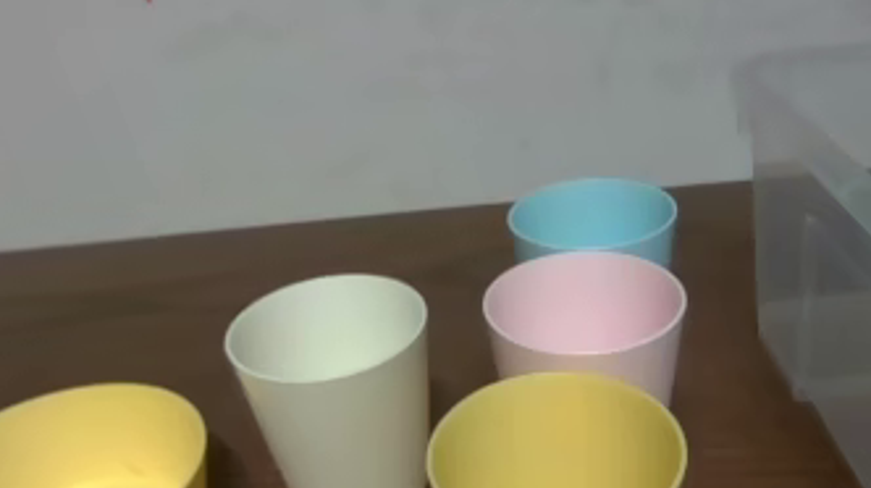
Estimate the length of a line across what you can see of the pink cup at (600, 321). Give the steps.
Physical size: about 7.7 cm
Edges: (483, 302), (680, 334)
Size in the image = sqrt((680 - 483)^2 + (334 - 302)^2) = 200 px
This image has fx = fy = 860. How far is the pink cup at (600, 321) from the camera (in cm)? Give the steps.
Distance from the camera = focal length * physical size / size in the image = 860 * 7.7 / 200 = 33.1 cm
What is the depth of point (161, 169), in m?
0.595
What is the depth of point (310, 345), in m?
0.362
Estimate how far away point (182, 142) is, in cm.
58.5
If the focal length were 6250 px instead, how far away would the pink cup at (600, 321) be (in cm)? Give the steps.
Distance from the camera = focal length * physical size / size in the image = 6250 * 7.7 / 200 = 240.6 cm
